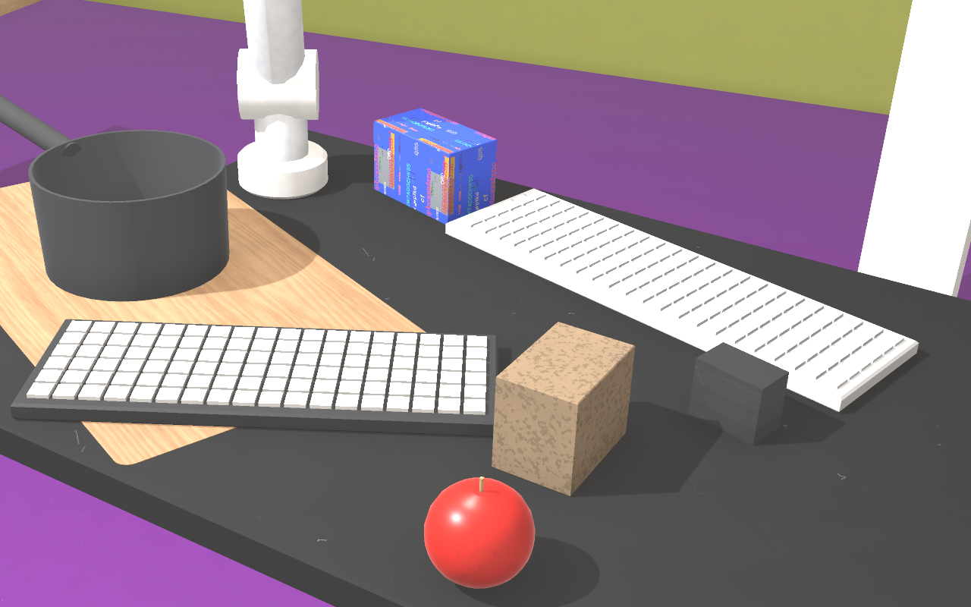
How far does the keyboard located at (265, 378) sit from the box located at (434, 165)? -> 35.5 cm
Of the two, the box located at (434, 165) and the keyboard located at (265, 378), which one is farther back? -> the box
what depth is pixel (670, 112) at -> 396.0 cm
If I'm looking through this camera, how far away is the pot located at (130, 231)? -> 104.6 cm
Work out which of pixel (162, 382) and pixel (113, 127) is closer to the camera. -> pixel (162, 382)
